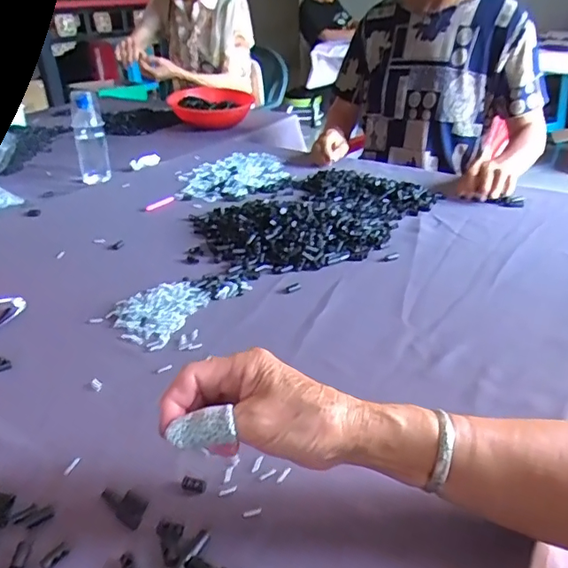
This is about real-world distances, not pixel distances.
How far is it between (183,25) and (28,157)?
708 mm

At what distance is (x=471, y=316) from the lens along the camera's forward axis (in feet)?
1.940

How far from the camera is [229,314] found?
0.597m

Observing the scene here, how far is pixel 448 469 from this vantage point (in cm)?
31.8

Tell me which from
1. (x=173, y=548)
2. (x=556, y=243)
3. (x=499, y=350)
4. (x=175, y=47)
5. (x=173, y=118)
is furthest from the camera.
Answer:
(x=175, y=47)

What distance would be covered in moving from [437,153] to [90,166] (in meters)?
0.749

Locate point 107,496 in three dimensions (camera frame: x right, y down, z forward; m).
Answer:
(-0.135, 0.162, 0.385)

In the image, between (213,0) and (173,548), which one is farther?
(213,0)

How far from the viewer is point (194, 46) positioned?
5.350 feet

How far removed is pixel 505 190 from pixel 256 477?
0.690 m

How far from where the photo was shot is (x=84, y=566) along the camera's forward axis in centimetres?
34.2

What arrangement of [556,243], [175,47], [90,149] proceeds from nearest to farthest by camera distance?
[556,243]
[90,149]
[175,47]

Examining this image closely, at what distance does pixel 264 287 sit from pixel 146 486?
0.317 m

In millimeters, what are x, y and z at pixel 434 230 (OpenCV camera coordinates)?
(233, -83, 781)

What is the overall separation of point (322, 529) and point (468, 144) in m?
0.938

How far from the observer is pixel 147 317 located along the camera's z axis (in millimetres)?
585

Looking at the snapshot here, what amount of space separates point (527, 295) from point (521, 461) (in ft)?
1.176

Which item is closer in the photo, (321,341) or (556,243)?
(321,341)

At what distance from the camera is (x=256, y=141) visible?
1.314 metres

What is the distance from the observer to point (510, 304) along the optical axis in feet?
2.015

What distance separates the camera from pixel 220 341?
21.99 inches

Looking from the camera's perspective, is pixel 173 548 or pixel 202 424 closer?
pixel 202 424

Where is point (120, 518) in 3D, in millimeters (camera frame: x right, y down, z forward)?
(-120, 172, 371)
